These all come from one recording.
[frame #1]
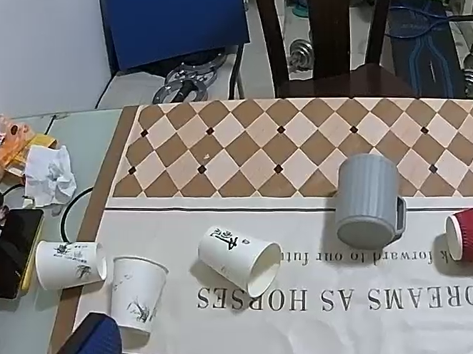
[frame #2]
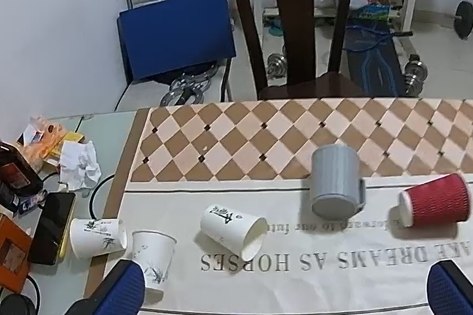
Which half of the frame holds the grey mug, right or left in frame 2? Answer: Right.
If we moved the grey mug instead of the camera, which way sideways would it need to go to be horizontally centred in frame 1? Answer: Left.
